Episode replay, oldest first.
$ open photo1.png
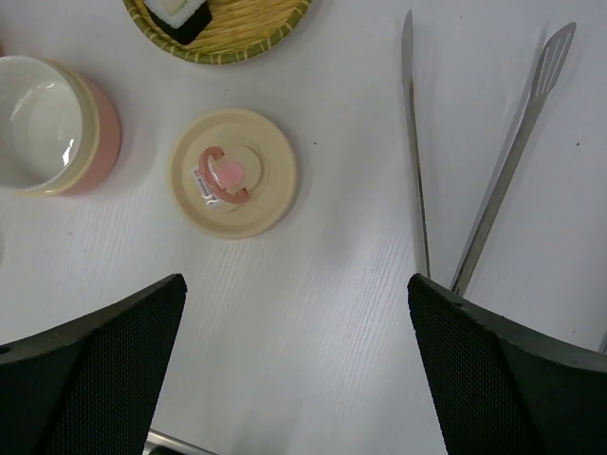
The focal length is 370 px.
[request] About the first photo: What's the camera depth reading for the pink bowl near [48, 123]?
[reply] 34.0 cm
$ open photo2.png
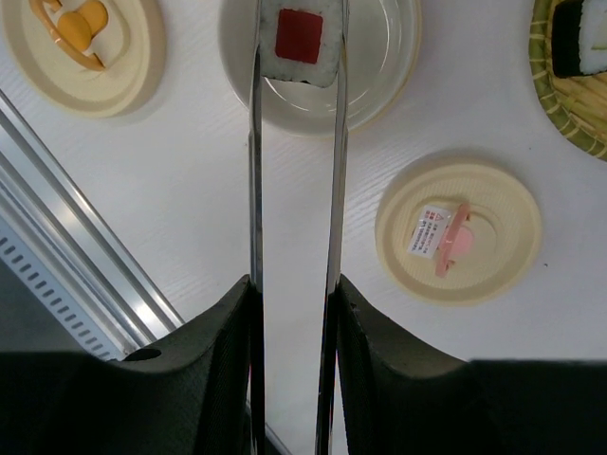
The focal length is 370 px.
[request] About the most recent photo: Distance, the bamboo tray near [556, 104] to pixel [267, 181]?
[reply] 19.9 cm
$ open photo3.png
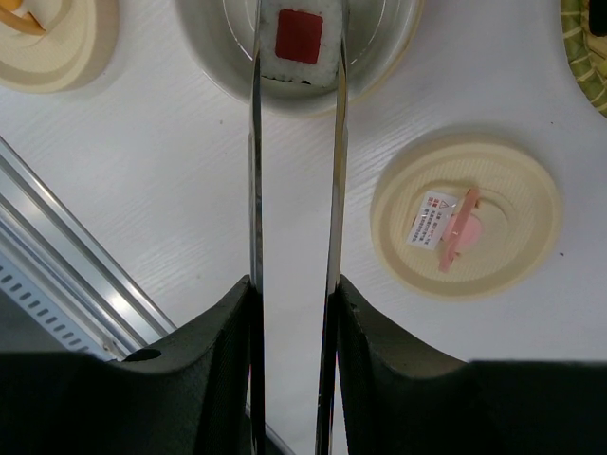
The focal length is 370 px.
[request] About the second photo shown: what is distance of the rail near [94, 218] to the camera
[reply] 33.5 cm
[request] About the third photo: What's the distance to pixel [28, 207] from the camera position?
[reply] 30.4 cm
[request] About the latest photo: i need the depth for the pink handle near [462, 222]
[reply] 23.4 cm
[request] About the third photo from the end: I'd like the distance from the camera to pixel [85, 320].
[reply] 9.5 cm
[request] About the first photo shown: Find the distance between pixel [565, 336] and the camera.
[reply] 33.3 cm
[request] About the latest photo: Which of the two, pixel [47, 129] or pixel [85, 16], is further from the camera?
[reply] Pixel [47, 129]
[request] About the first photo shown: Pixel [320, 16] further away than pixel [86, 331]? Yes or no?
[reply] Yes
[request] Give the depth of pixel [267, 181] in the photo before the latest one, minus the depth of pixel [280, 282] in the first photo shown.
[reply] -4.9 cm
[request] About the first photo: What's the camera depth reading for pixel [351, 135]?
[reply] 33.3 cm
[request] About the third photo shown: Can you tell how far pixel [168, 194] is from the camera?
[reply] 27.9 cm
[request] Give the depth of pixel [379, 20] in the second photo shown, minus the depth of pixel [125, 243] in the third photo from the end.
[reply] -11.6 cm
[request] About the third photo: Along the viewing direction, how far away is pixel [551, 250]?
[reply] 23.9 cm
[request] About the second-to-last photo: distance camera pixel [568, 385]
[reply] 3.3 cm
